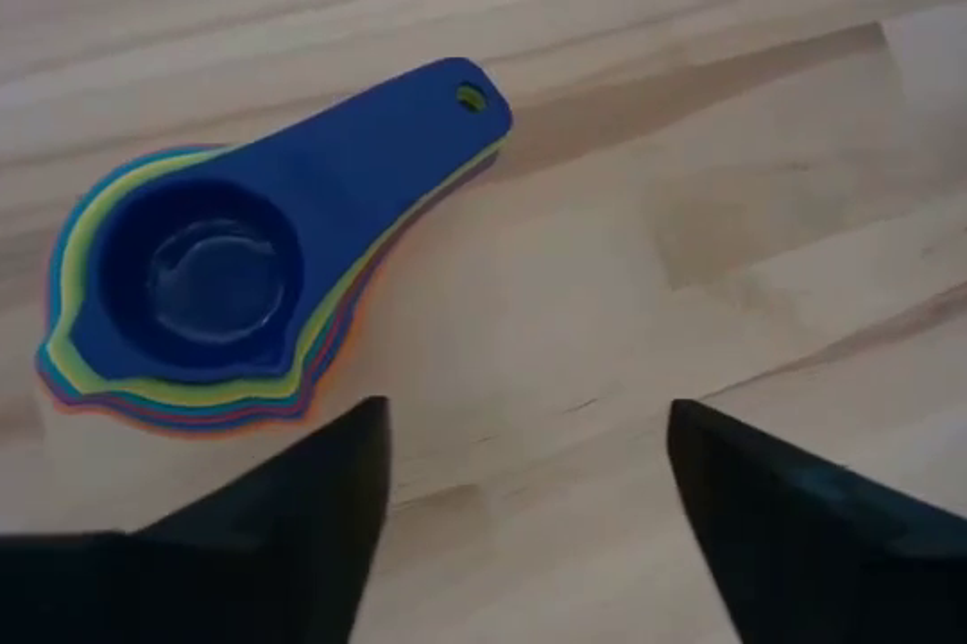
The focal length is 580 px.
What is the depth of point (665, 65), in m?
0.26
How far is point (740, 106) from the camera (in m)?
0.26
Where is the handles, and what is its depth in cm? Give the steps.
Position in the image: (421, 124)
Edge pixels: (342, 103), (395, 218)
Apparent size = √((395 - 342)² + (218 - 103)²) = 127 px
Actual size ≈ 3.6 cm
Depth = focal length · actual size / apparent size = 580 · 3.6 / 127 = 16.4 cm
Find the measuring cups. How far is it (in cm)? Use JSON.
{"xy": [205, 294], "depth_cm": 15.8}
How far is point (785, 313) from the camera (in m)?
0.26
